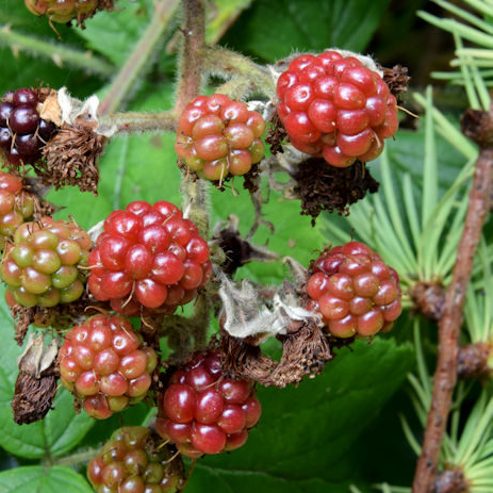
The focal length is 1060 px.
distance from the hairy stem located at (44, 48) to the unripe green blackberry located at (105, 364) is roughly 8.9 centimeters
From where the picture was taken, the dried sepal located at (259, 311) is about 13.7 centimeters away.
Measured from the camera, the unripe green blackberry located at (105, 364) is 13.0 centimeters away.
Given the red blackberry located at (148, 260) and pixel (50, 7), the farther one from the lens is pixel (50, 7).
